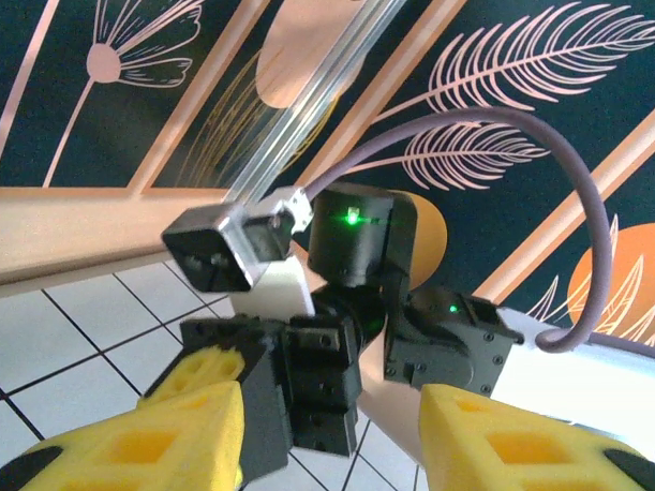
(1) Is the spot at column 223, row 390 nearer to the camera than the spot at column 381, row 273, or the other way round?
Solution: spot at column 223, row 390
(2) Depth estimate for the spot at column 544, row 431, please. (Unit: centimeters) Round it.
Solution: 7
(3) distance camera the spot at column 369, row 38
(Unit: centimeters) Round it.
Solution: 68
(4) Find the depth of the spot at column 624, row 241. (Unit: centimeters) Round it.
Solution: 62
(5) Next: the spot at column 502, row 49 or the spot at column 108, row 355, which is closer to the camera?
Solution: spot at column 108, row 355
